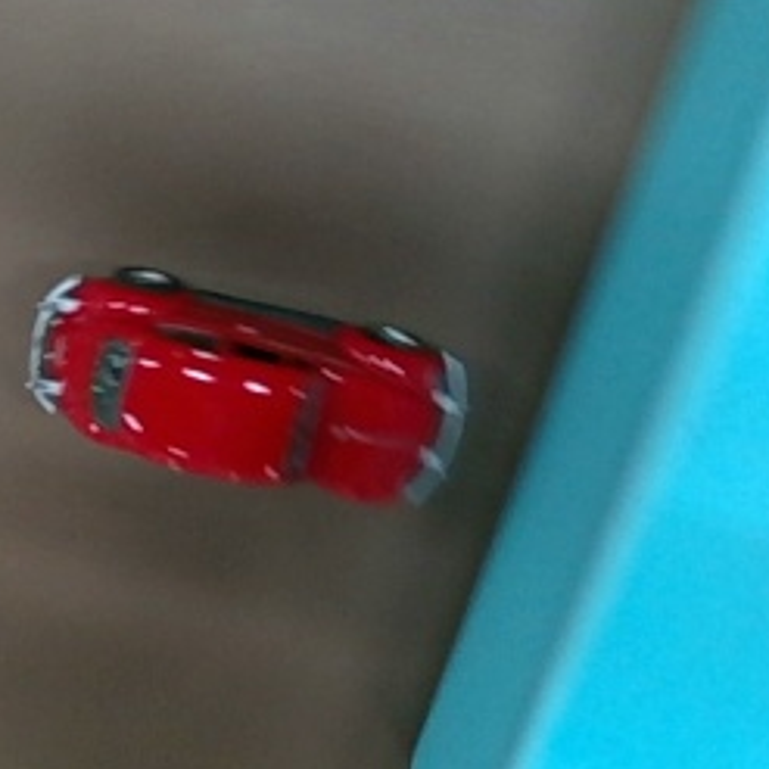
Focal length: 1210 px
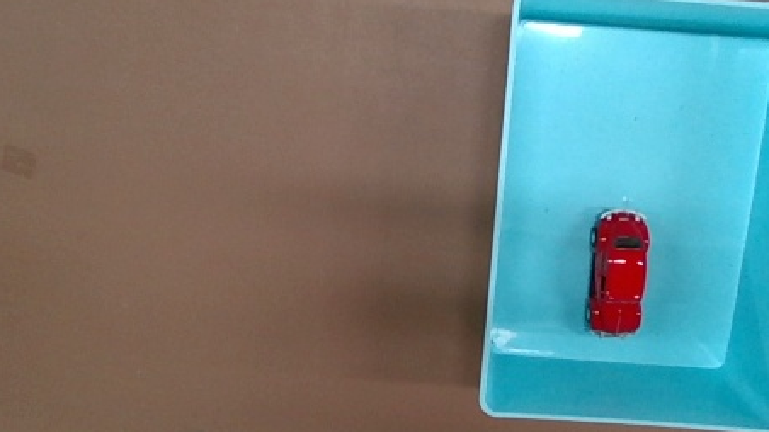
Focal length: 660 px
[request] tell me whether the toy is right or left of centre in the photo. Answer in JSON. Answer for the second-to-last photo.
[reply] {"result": "left"}
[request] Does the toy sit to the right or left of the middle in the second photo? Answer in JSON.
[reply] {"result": "right"}
